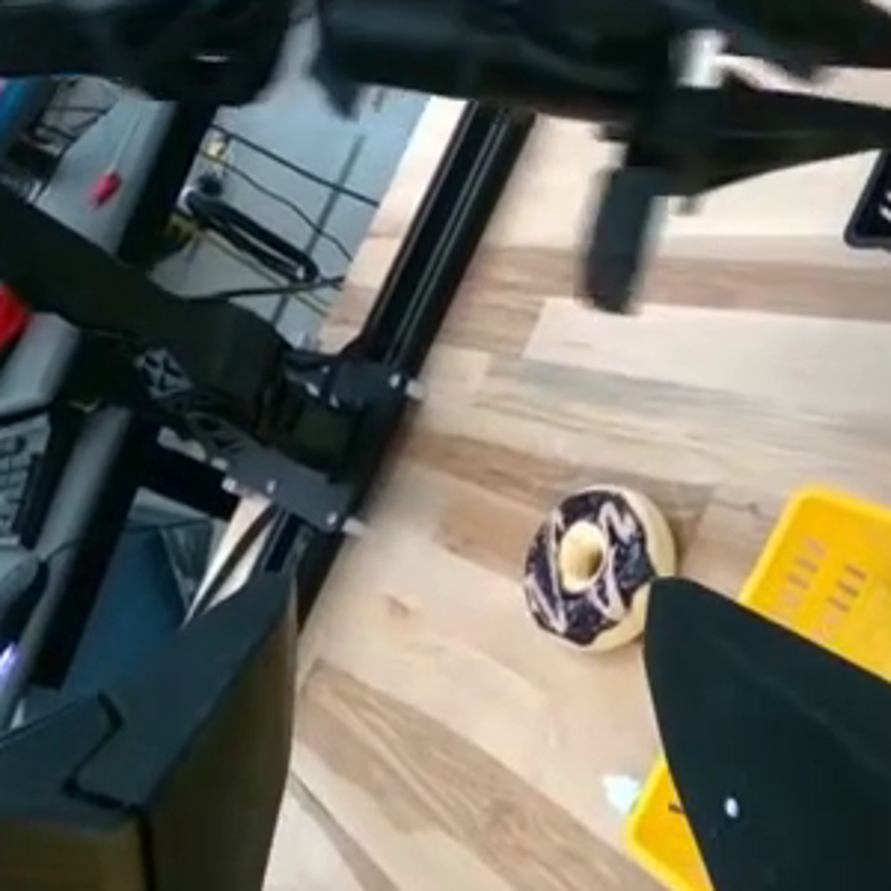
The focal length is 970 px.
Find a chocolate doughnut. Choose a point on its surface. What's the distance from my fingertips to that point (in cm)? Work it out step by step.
Where the fingertips would meet: pixel (477, 614), depth ≈ 10.9 cm
Chocolate doughnut: pixel (604, 539), depth ≈ 46.8 cm
Ahead = object depth - fingertip depth = 46.8 - 10.9 = 35.9 cm
Right of the fingertips ≈ 9.6 cm
Down from the fingertips ≈ 2.5 cm
Straight-line distance = √(ahead² + right² + down²) = √(35.9² + 9.6² + 2.5²) = 37.2 cm
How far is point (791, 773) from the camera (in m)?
0.075
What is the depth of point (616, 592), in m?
0.451
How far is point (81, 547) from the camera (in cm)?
97.3
